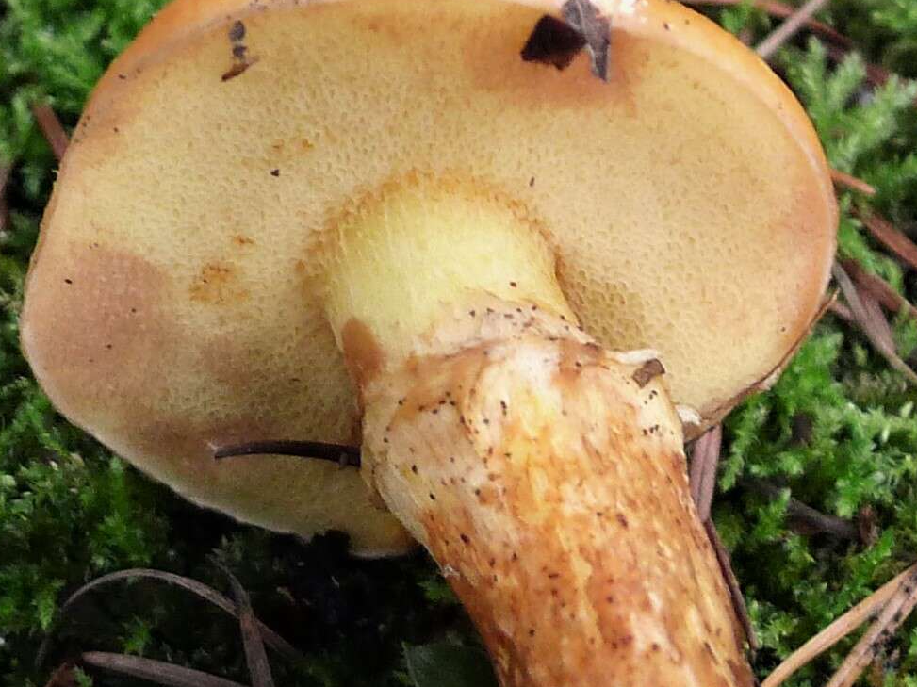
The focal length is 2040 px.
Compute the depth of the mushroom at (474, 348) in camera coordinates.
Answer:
Approximately 16.5 centimeters
